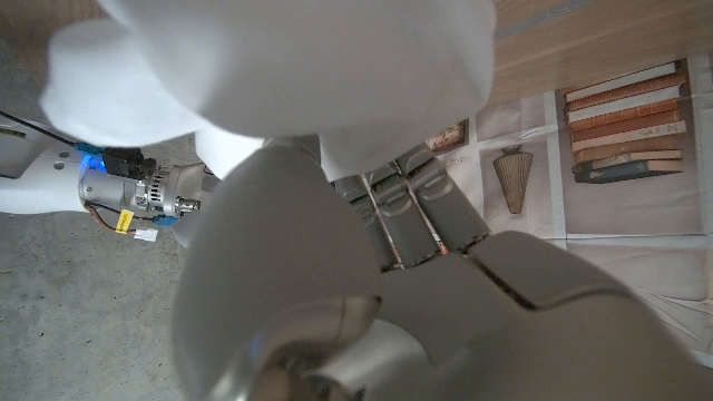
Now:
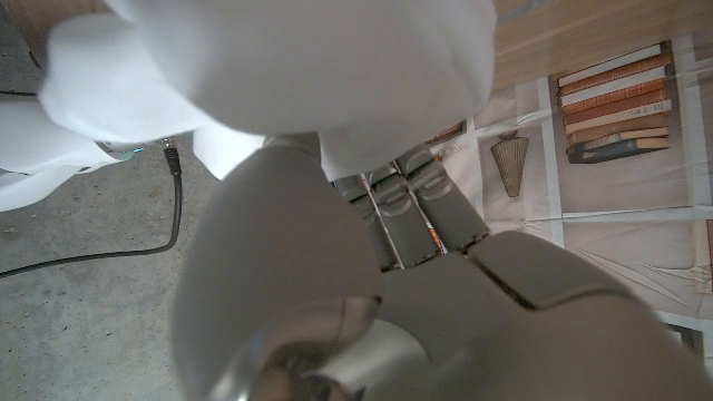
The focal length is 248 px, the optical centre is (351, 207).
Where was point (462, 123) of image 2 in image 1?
[464, 132]
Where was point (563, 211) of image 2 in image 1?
[567, 231]
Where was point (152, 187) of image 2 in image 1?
hidden
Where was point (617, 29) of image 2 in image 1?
[632, 45]
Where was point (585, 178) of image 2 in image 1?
[591, 199]
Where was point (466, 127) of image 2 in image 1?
[468, 139]
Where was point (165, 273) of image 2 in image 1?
[152, 278]
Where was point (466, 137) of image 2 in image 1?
[468, 149]
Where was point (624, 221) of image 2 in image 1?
[632, 245]
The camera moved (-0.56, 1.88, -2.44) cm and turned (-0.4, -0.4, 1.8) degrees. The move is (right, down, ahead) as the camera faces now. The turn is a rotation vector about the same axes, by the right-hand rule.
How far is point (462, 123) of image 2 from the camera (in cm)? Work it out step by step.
Match in image 1: (464, 132)
Lens distortion: small
Corrected for the turn = (464, 132) rotated by (0.4, 0.4, -1.8) degrees = (464, 126)
Disparity in y = 126 - 123 = 3 px, too small to triangulate
Depth ≈ 64.6 cm
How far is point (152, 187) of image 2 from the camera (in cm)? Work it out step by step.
Match in image 1: hidden, so can't triangulate
Depth ≈ 77.3 cm
